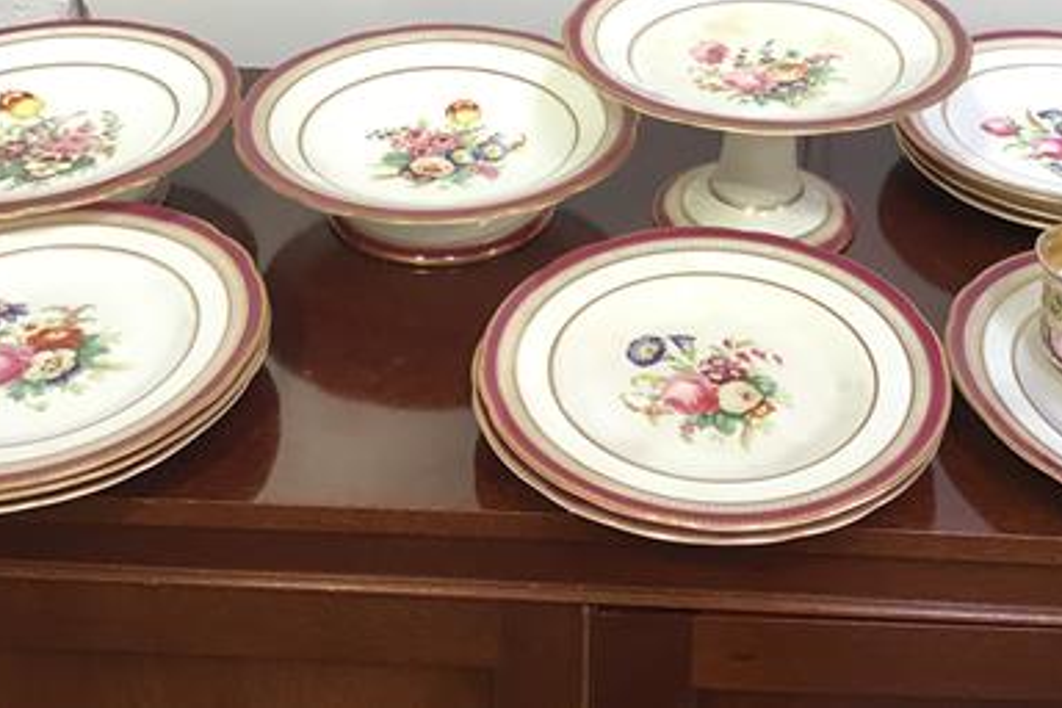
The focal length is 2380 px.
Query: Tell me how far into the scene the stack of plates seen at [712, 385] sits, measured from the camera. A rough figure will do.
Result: 116 cm
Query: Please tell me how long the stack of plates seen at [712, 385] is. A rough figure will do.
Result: 22 cm
